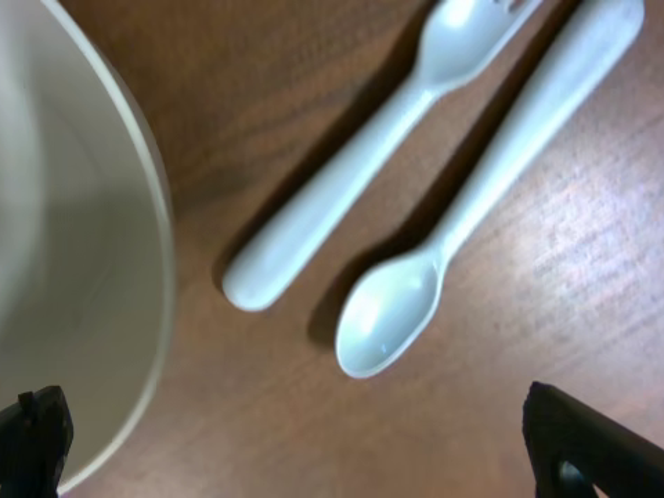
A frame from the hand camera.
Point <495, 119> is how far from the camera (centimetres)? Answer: about 16.7 centimetres
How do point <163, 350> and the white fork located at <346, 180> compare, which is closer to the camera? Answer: point <163, 350>
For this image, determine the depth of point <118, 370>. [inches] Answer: about 4.9 inches
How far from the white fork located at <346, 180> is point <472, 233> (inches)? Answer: about 2.3 inches
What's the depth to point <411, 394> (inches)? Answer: about 8.0 inches
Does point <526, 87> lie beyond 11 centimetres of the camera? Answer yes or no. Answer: yes
